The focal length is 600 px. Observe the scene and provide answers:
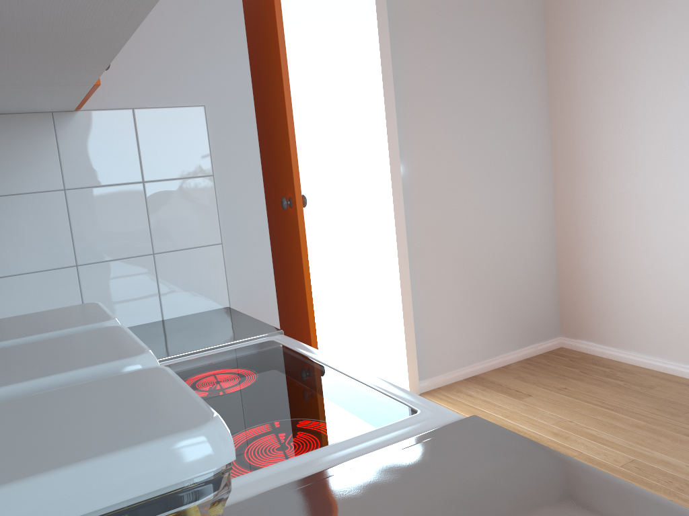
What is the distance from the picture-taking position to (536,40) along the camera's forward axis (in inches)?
134

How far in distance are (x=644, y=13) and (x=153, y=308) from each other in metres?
2.76

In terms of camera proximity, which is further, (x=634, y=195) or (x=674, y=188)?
(x=634, y=195)

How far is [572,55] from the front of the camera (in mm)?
3302

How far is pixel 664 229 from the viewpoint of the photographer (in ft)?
9.83

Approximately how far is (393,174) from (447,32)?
2.71 feet

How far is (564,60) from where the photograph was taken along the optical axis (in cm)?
335

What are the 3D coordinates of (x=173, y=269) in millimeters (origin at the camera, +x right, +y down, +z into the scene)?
(-403, 49, 1575)

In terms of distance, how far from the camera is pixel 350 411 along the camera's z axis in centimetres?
85

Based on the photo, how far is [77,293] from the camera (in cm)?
147

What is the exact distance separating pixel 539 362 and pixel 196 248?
2.50 metres

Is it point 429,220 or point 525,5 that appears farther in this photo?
point 525,5

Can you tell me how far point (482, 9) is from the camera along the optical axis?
3206 millimetres

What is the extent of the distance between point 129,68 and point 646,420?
248 cm

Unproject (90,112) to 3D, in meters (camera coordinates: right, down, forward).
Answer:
(-0.58, -0.34, 1.45)

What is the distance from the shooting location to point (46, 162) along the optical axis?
141 cm

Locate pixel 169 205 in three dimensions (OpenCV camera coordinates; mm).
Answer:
(-410, -119, 1560)

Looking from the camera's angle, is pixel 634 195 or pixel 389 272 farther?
pixel 389 272

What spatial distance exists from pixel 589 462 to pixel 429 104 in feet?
5.98

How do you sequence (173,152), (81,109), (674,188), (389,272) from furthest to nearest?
(389,272), (674,188), (173,152), (81,109)

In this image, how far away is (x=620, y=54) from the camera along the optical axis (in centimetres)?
306

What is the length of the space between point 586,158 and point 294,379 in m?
2.86

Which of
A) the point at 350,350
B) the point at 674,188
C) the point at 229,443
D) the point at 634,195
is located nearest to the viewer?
the point at 229,443
